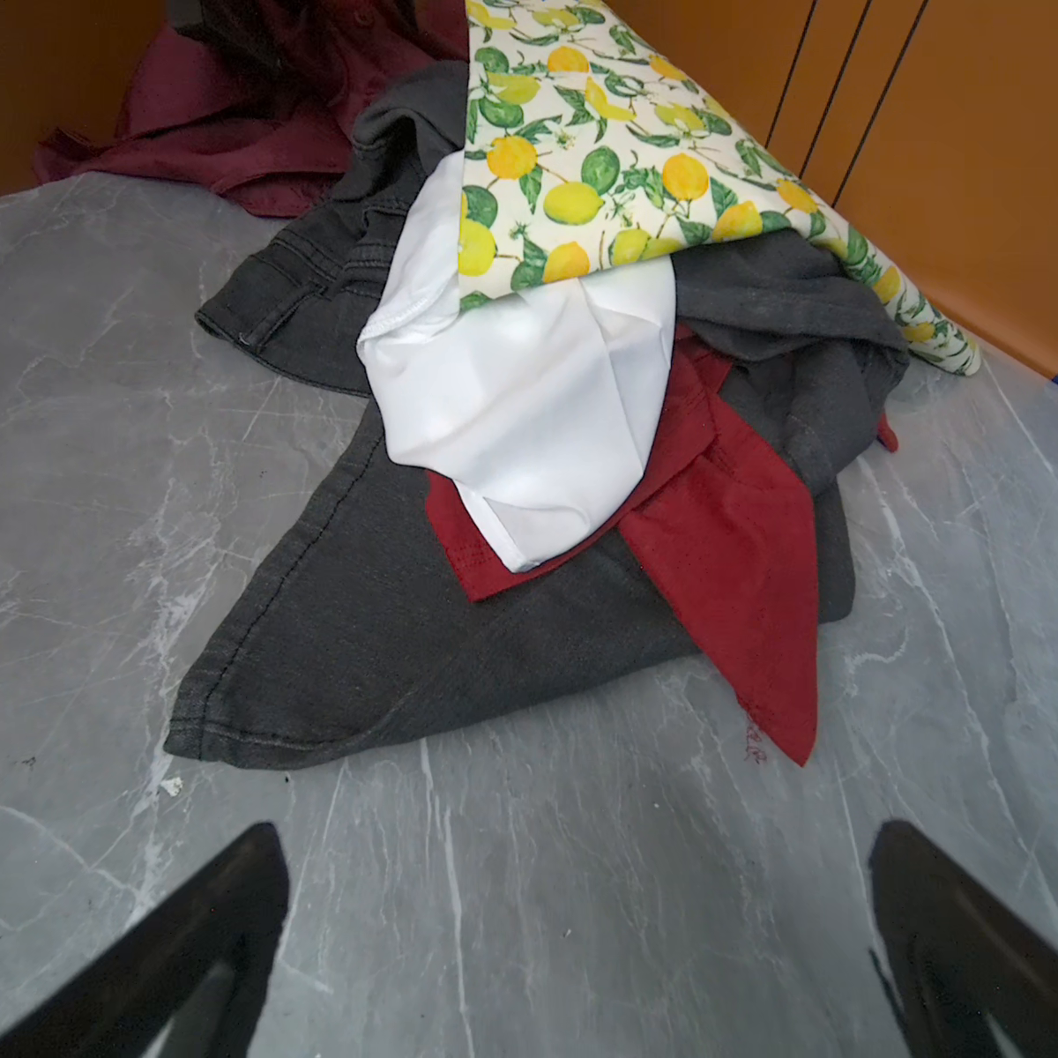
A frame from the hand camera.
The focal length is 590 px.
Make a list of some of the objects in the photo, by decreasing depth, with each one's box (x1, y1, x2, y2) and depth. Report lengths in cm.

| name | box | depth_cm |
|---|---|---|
| red cloth | [34, 0, 468, 217] | 39.3 |
| lemon print fabric | [458, 0, 980, 374] | 26.7 |
| red cloth | [427, 328, 818, 764] | 26.5 |
| dark gray jeans | [165, 63, 907, 768] | 25.3 |
| white cloth | [358, 153, 675, 572] | 24.8 |

